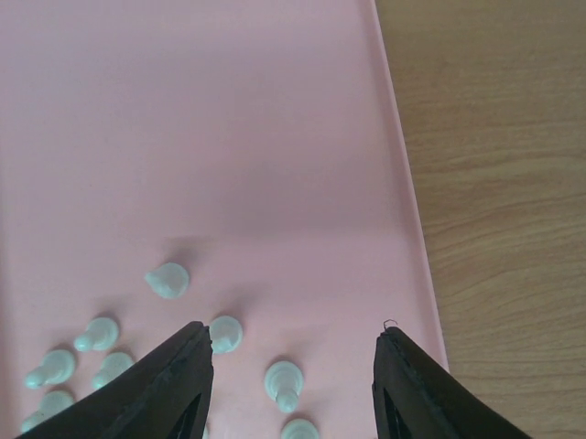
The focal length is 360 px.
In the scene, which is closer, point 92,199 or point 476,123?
point 92,199

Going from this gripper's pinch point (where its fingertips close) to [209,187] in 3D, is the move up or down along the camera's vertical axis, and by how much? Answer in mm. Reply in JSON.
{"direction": "up", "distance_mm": 50}

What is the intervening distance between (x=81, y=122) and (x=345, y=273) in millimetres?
163

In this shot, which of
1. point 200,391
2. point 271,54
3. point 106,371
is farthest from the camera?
point 271,54

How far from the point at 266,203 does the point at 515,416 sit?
17.9 cm

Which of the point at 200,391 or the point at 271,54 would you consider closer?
the point at 200,391

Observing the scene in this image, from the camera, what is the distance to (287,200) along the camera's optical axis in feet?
0.637

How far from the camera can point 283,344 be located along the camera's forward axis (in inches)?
7.32

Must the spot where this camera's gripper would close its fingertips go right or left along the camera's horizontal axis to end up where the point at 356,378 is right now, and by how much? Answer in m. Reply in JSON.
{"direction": "right", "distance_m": 0.032}

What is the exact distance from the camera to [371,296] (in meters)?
0.192

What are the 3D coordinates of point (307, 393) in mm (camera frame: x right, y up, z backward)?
(7, -90, -184)

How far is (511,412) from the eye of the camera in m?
0.194

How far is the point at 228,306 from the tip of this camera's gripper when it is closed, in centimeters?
9.8

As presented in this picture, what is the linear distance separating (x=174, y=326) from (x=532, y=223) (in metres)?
0.208

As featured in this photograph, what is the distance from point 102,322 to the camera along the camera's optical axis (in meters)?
0.179

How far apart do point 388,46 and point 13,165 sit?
21.7 cm

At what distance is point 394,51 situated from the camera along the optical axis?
21.0 centimetres

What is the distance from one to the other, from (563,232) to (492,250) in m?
0.046

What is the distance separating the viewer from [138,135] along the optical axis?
7.56 inches

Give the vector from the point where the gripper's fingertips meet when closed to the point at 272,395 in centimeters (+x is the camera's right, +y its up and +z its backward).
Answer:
(-1.2, -5.7, -8.7)

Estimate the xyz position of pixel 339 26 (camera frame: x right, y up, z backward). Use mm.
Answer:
(26, 112, -206)

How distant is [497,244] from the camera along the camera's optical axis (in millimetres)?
204

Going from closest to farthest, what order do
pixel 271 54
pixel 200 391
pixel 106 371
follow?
pixel 200 391, pixel 106 371, pixel 271 54

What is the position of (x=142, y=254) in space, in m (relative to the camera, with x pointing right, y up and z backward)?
(-0.079, -0.019, -0.186)

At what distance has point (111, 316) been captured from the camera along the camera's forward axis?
0.593ft

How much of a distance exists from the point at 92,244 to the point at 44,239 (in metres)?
0.025

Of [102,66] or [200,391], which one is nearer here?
[200,391]
